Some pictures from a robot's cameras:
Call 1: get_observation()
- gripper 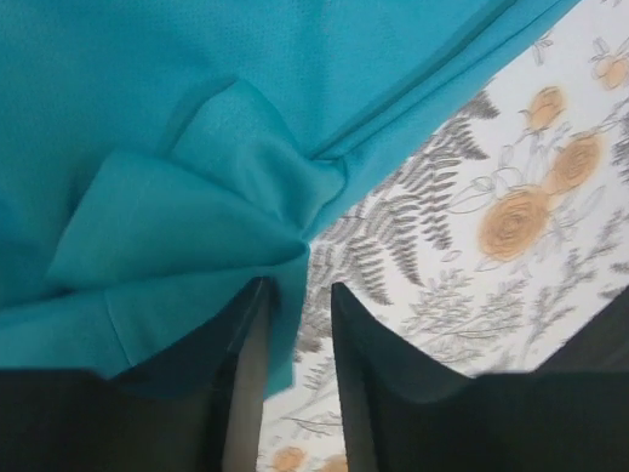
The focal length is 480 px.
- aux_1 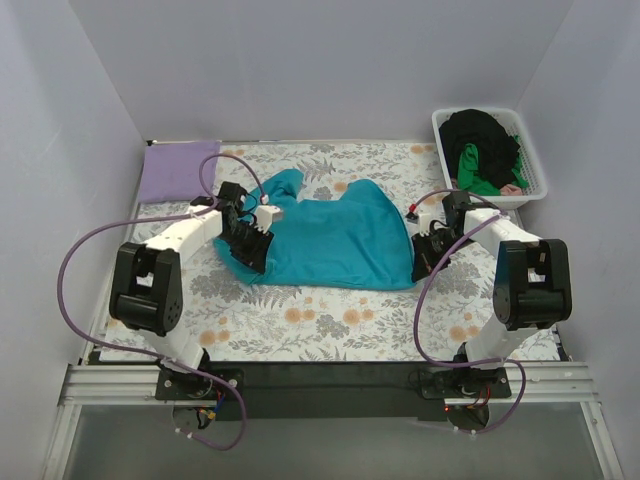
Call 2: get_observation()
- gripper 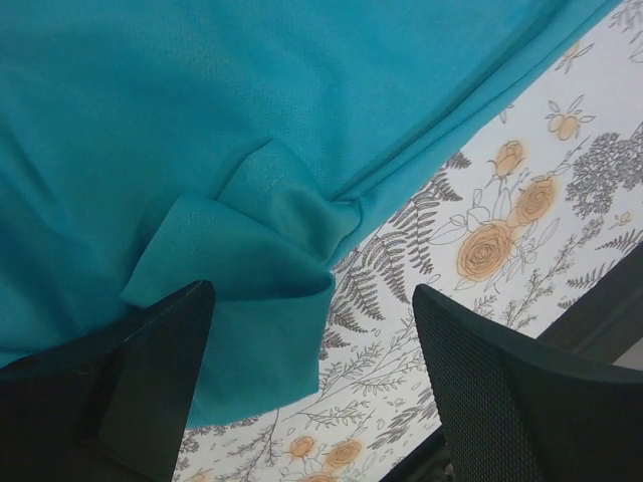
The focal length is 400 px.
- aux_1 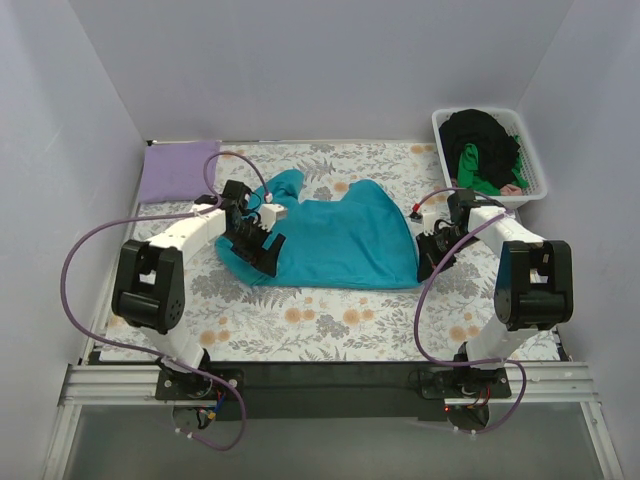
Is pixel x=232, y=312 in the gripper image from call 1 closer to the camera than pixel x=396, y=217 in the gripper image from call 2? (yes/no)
yes

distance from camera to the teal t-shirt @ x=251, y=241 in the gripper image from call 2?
around 154 mm

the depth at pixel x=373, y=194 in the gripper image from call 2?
around 172 mm

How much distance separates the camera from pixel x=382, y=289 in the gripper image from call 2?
around 221 mm

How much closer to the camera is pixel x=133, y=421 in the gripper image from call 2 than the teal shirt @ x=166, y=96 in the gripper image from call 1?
61 mm

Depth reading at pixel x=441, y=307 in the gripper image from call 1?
around 246 mm

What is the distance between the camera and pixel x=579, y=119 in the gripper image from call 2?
around 212 mm

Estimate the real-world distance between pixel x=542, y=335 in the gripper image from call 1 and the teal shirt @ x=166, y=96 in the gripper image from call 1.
around 256 mm

